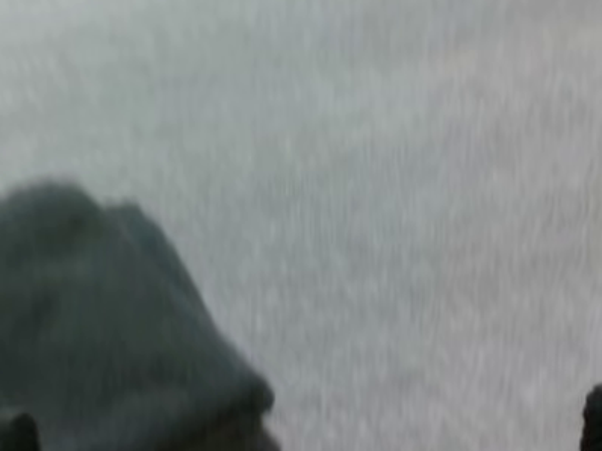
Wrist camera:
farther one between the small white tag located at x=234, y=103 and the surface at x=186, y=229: Not in the image
